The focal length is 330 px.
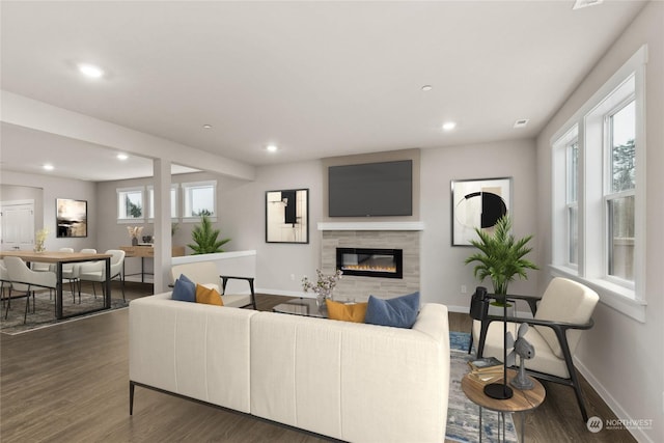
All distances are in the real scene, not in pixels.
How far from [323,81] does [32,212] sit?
8.49m

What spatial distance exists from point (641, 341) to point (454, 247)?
10.3 ft

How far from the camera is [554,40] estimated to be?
7.41ft

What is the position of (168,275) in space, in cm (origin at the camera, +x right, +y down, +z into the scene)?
(-229, 75, 455)

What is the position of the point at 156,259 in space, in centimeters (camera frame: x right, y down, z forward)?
(-245, 53, 453)

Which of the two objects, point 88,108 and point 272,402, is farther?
point 88,108

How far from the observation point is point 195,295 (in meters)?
2.39

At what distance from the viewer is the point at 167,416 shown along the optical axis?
7.20 feet

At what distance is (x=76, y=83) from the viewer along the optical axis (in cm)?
288

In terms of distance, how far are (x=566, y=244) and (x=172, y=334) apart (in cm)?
408

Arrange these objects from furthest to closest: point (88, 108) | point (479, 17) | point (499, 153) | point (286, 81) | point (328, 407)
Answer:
point (499, 153), point (88, 108), point (286, 81), point (479, 17), point (328, 407)

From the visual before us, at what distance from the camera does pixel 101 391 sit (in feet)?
8.33

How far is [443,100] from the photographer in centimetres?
328

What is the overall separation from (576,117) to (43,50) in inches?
172

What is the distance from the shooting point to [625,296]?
211cm

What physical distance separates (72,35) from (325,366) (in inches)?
105

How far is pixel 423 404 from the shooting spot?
1.46 m

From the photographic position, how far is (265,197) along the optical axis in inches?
256

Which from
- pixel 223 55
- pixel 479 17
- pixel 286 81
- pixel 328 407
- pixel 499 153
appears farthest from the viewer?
pixel 499 153

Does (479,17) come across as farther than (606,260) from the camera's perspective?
No

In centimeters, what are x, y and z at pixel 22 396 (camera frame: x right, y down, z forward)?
(-234, 133, 246)

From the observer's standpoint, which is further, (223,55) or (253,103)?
(253,103)

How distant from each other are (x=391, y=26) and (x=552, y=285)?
8.12 feet
